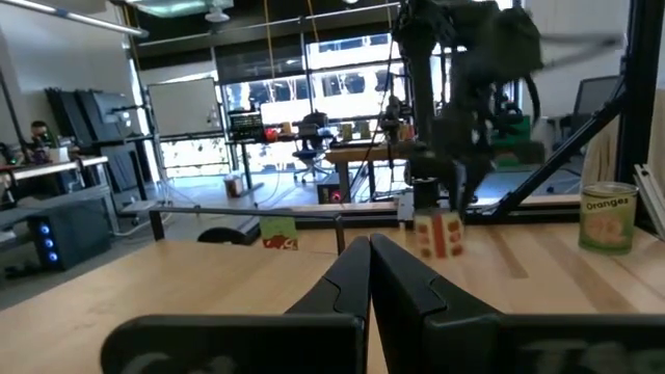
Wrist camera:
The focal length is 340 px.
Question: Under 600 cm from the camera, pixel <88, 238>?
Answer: yes

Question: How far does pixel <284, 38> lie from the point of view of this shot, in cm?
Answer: Approximately 435.5 cm.

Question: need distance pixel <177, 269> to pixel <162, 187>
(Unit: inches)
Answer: Estimated: 179.2 in.

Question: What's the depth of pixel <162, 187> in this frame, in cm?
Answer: It's about 429.7 cm away.

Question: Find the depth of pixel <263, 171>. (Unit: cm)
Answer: I'd say 424.1 cm.

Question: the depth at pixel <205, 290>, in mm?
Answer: Looks like 224 mm.

